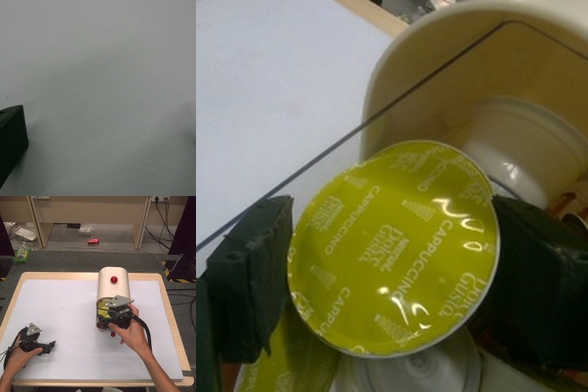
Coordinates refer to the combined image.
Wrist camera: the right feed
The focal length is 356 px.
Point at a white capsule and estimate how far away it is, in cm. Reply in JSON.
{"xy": [525, 150], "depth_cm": 12.6}
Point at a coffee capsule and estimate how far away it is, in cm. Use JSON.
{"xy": [393, 249], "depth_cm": 8.5}
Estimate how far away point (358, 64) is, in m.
0.41
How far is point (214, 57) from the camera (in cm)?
37.8
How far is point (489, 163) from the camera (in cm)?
13.1
